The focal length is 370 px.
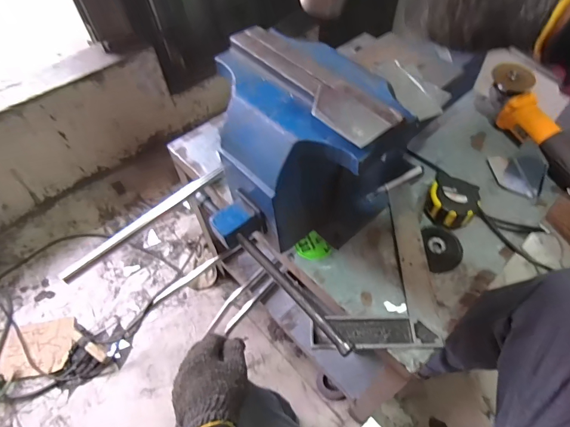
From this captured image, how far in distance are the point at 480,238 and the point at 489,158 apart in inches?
7.76

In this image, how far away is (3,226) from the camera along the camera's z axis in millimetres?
1277

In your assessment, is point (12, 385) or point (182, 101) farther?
point (182, 101)

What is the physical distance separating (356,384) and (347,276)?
15.56 inches

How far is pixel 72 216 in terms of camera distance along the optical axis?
1.322 meters

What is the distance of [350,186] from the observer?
62.6 cm

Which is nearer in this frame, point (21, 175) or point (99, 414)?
point (99, 414)

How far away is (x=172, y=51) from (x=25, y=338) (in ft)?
3.428

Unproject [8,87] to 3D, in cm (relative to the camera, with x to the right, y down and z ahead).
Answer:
(-82.3, -37.5, 116.6)

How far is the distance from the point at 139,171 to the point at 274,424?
1245mm

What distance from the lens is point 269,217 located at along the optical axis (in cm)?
49.6

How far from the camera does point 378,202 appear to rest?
0.652m

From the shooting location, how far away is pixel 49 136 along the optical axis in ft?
3.973

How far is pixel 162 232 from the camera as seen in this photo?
4.189 feet

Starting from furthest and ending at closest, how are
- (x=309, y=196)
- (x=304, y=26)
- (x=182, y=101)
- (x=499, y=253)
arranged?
(x=304, y=26) → (x=182, y=101) → (x=499, y=253) → (x=309, y=196)

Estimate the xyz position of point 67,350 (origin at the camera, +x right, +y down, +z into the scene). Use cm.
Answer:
(-60.2, 38.4, 104.5)

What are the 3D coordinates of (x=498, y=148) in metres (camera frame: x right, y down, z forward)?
(0.427, -0.128, 0.720)

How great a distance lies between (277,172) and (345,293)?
0.773 ft

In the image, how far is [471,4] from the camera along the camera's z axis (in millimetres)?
242

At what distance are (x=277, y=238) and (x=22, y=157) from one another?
1.070 meters

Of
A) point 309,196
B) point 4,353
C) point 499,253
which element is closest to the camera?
point 309,196

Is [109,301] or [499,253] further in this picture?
[109,301]

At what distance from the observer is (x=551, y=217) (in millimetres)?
1198
